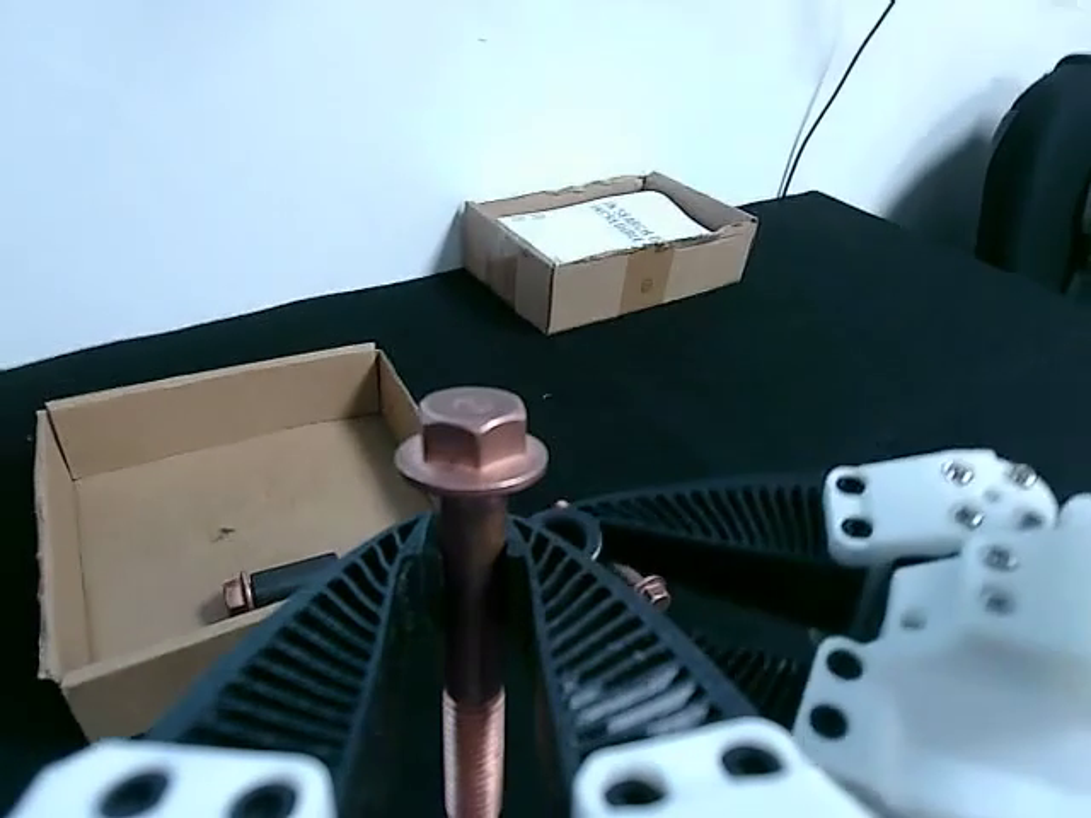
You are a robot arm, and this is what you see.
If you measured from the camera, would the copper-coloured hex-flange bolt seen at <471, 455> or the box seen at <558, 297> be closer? The copper-coloured hex-flange bolt, it seems.
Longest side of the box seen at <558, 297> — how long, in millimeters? Roughly 236 mm at its longest.
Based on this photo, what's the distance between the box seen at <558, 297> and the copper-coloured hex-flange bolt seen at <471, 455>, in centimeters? Somewhere around 44.5 cm.
